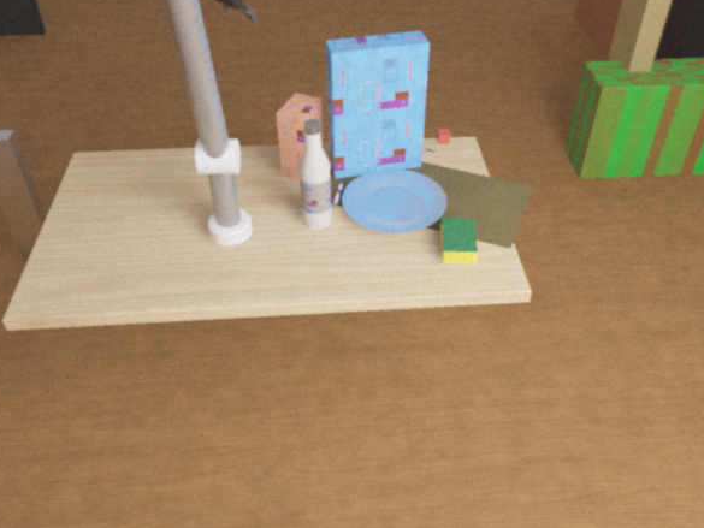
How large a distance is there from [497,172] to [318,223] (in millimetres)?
1654

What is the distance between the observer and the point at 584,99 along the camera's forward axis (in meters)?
2.73

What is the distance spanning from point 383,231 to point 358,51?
1.170 ft

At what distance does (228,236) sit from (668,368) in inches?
58.14

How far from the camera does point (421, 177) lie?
151.4cm

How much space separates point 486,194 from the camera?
1.49 m

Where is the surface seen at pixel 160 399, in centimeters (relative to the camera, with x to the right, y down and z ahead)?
(-56.0, 39.7, 205.2)

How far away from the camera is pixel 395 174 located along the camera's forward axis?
1.52 metres

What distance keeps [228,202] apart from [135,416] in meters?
0.96

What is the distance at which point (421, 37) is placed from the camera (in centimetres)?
138.5

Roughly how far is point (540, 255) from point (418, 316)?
0.55 metres

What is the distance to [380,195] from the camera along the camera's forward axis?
58.49 inches

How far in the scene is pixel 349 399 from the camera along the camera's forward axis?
2042 mm

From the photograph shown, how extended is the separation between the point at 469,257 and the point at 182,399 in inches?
43.63

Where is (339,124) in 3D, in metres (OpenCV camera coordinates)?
(-0.025, -0.293, 1.448)

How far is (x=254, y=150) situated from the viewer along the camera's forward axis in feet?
5.33

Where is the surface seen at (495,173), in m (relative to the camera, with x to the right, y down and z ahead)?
(0.598, -0.377, 2.873)

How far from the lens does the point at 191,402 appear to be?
2.04 meters
